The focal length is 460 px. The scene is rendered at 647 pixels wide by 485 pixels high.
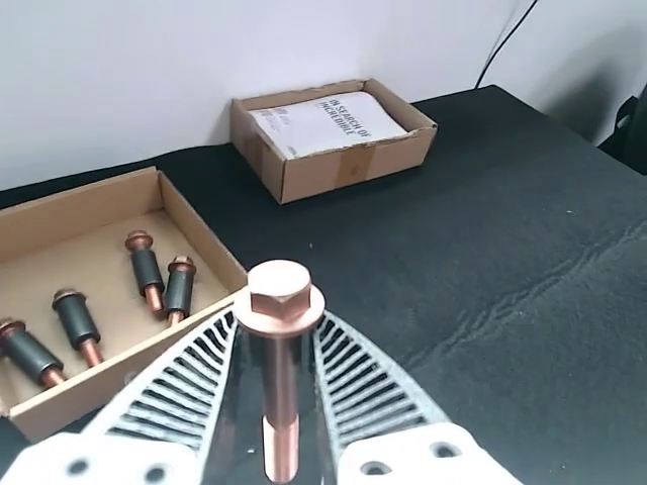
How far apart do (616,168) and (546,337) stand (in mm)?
431

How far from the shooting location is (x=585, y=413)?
14.29 inches

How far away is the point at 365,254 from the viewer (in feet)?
1.435

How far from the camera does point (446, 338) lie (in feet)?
1.258

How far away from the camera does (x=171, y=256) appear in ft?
1.313

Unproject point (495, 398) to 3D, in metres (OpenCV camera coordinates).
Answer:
(0.139, 0.123, 0.351)

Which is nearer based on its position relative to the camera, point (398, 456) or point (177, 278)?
point (398, 456)

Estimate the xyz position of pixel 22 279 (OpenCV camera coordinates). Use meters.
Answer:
(-0.222, 0.032, 0.351)

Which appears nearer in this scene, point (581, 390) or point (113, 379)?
point (113, 379)

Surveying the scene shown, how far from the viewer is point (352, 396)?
94 millimetres

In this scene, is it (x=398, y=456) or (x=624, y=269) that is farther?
(x=624, y=269)

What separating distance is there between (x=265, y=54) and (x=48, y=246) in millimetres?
286

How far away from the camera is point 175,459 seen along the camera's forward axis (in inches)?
2.88

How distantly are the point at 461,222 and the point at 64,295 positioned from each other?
395 millimetres

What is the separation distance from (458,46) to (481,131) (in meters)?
0.130

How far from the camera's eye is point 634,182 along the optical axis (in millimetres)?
685

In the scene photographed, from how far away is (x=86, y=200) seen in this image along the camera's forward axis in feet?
1.238
